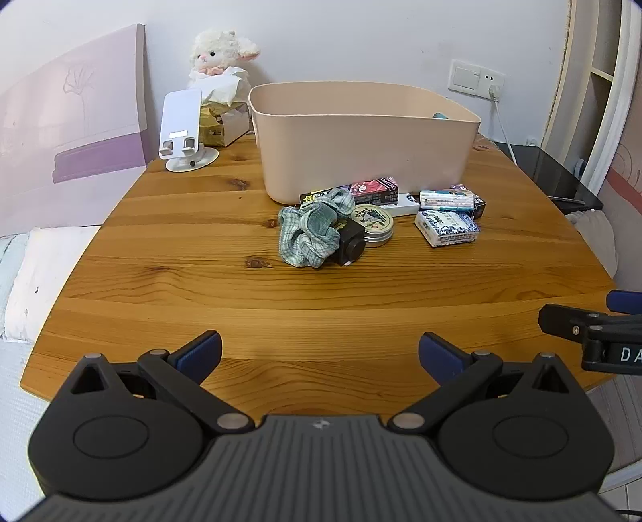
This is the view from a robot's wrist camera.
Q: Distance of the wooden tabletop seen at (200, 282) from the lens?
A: 26.6 cm.
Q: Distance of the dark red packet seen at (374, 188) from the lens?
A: 32.0 cm.
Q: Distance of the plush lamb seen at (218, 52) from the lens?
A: 47.9 cm.
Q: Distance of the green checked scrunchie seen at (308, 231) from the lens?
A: 24.3 cm.
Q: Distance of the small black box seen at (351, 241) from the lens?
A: 27.4 cm.
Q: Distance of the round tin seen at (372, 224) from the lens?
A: 30.2 cm.
